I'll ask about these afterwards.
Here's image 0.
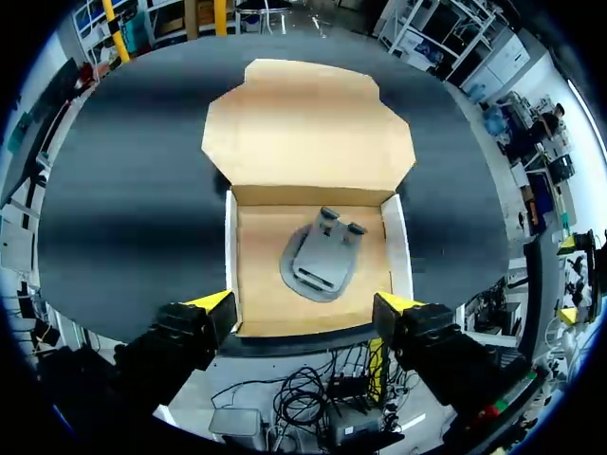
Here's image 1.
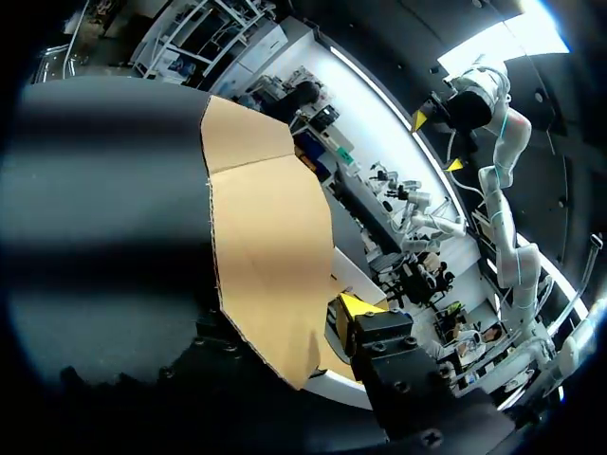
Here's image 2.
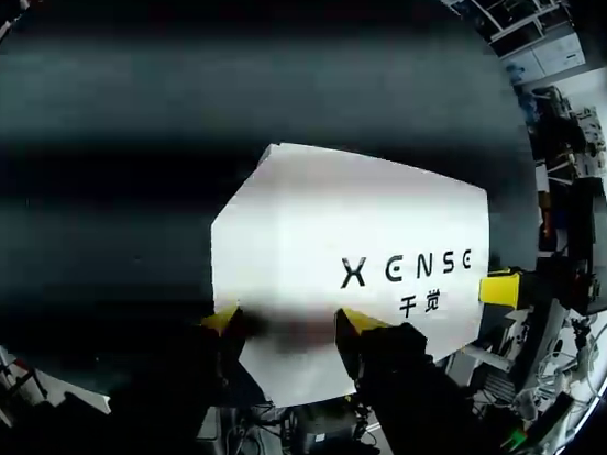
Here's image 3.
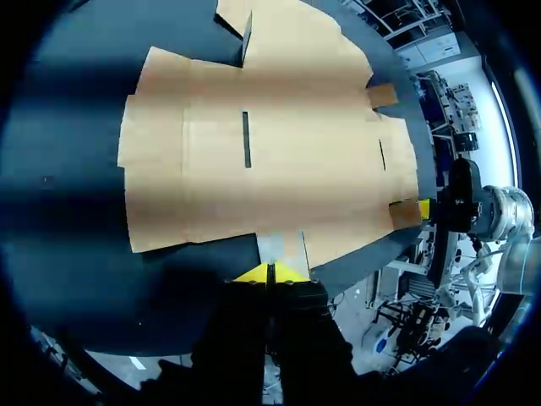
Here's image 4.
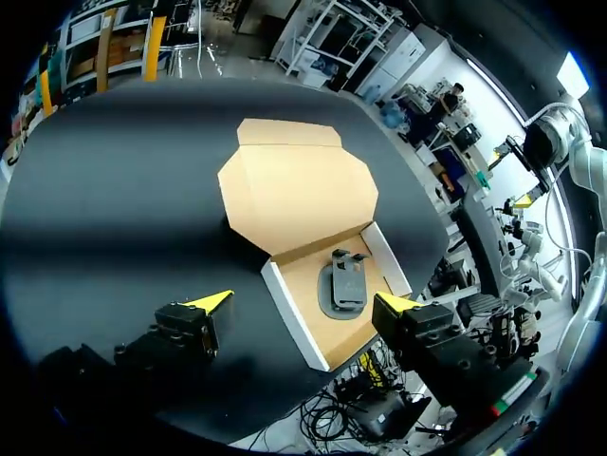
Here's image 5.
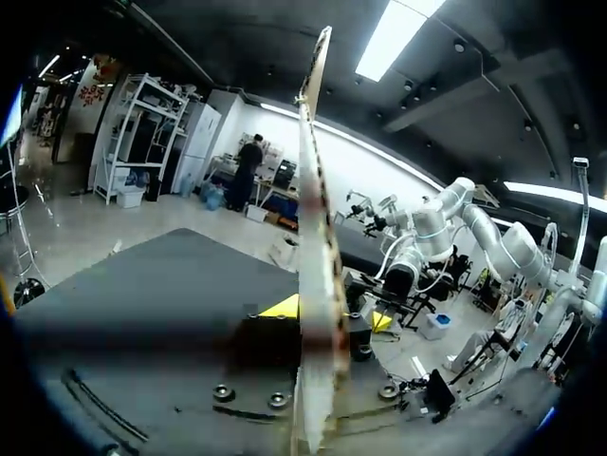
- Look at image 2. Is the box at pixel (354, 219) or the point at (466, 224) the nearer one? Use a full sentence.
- In the comparison between the box at pixel (354, 219) and the point at (466, 224), the closer to the camera is the box at pixel (354, 219).
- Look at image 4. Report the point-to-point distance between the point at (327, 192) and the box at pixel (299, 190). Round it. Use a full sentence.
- Going straight from the point at (327, 192) to the box at pixel (299, 190) covers 5 cm.
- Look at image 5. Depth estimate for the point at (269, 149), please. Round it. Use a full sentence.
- The picture puts the point at (269, 149) at a depth of 464 cm.
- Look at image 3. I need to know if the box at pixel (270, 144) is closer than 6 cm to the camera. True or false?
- false
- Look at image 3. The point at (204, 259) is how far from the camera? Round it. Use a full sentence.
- The point at (204, 259) appears at a camera distance of 11 cm.
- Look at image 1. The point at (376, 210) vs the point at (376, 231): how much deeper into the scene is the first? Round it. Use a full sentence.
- The depth offset of the point at (376, 210) relative to the point at (376, 231) is 32 cm.
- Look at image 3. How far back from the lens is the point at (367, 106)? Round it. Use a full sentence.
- The z-distance from the camera to the point at (367, 106) is 20 cm.
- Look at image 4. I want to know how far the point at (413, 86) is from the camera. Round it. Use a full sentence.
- The range from the camera to the point at (413, 86) is 331 cm.
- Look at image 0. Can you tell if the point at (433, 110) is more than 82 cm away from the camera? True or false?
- false
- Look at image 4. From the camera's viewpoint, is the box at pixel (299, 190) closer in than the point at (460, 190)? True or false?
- true
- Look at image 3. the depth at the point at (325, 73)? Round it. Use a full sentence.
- The point at (325, 73) has a depth from the camera of 17 cm.
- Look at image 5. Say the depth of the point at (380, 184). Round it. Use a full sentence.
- The range from the camera to the point at (380, 184) is 476 cm.
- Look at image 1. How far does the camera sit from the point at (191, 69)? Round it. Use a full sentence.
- The depth of the point at (191, 69) is 199 cm.
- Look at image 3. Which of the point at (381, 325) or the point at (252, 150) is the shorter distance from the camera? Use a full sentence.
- Looking at the point at (381, 325) and the point at (252, 150), what sits nearer the lens is the point at (252, 150).
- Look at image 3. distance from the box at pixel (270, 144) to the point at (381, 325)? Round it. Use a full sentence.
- From the box at pixel (270, 144) to the point at (381, 325) it is 262 cm.
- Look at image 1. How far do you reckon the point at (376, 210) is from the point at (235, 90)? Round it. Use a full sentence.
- Measured in 3D, the distance from the point at (376, 210) to the point at (235, 90) is 391 cm.
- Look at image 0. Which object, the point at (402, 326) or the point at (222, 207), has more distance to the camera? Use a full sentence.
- Of the point at (402, 326) and the point at (222, 207), the more distant from the viewpoint is the point at (222, 207).
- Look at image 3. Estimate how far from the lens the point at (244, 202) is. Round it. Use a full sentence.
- The camera depth at the point at (244, 202) is 12 cm.
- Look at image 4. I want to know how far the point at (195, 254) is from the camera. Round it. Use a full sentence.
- The estimated depth of the point at (195, 254) from the camera is 21 cm.
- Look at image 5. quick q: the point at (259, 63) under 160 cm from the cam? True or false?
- false
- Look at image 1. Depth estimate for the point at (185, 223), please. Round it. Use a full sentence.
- From the lens, the point at (185, 223) is about 16 cm away.
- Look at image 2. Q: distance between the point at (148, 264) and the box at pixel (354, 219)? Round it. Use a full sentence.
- The point at (148, 264) and the box at pixel (354, 219) are 12 cm apart.
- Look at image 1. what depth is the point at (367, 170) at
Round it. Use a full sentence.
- Looking through the camera, the point at (367, 170) is about 460 cm away.
